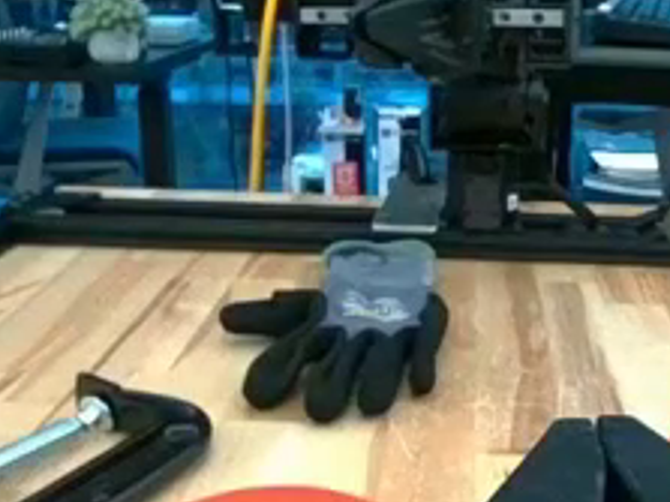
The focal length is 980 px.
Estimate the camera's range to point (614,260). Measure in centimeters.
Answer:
73.4
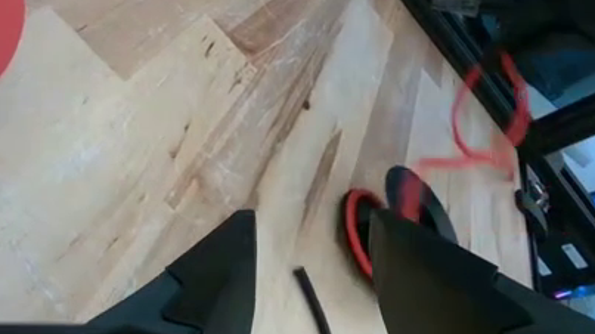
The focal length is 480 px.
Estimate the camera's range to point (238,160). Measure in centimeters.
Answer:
23.3
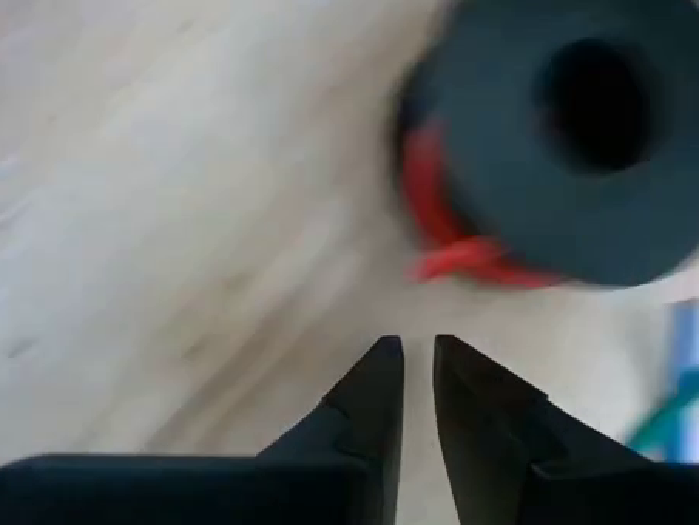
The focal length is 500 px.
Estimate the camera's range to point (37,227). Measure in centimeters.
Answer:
10.1
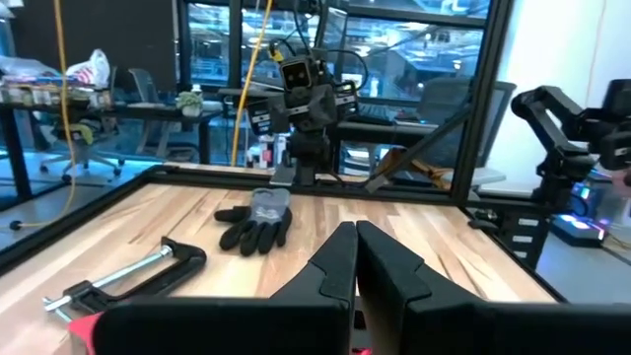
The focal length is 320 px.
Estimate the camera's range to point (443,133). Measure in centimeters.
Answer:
69.7
